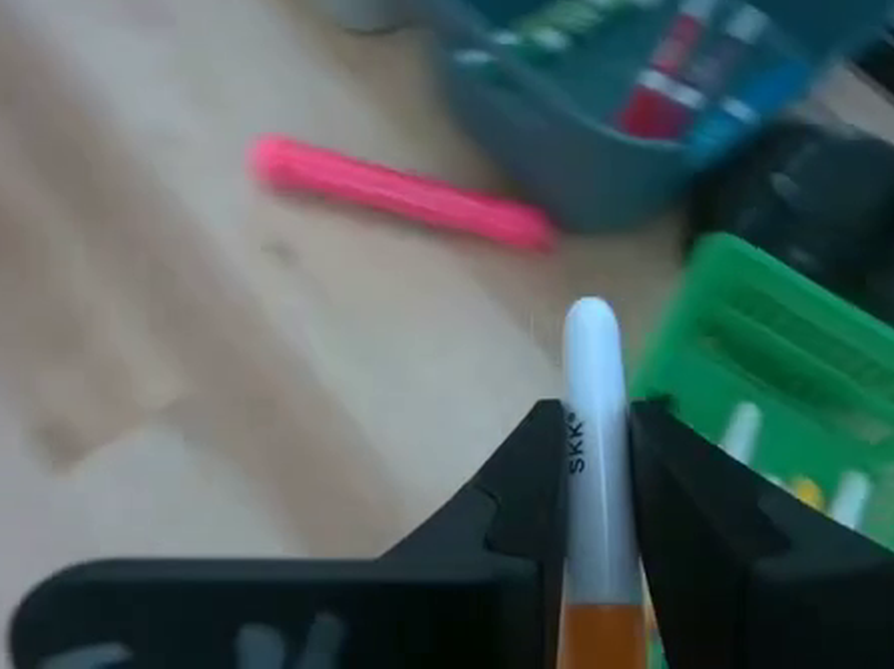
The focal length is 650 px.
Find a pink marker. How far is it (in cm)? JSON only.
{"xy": [303, 169], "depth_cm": 25.4}
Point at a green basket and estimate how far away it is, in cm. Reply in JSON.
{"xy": [874, 409], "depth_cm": 23.3}
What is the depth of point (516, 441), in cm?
8.9
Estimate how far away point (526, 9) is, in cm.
31.3
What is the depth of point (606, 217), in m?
0.254
